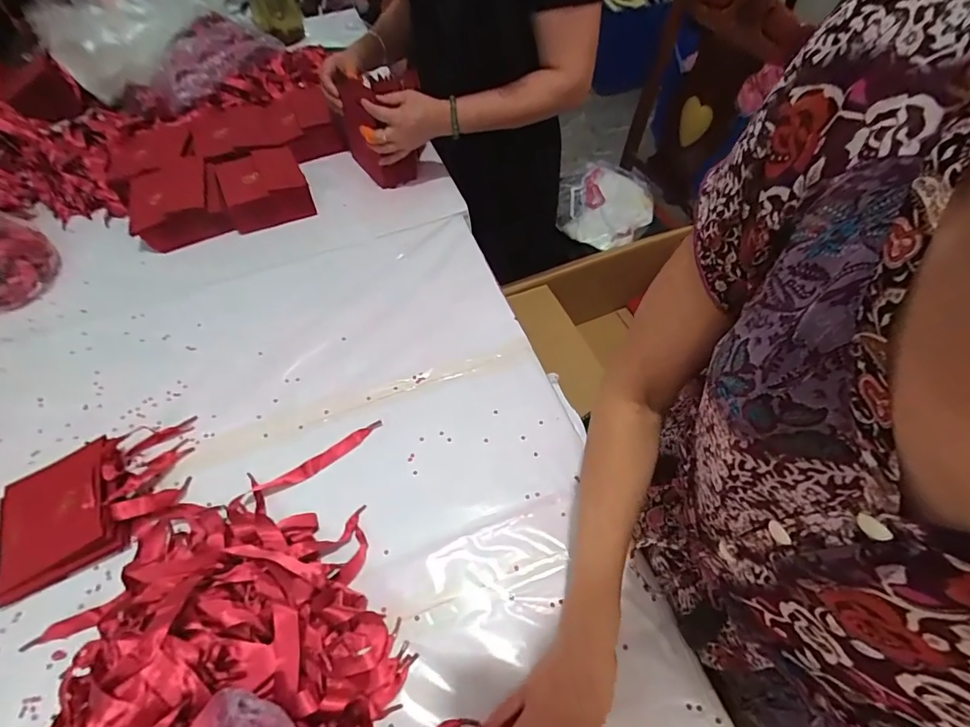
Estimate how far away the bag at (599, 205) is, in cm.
129.4
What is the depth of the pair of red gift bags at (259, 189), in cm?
89.4
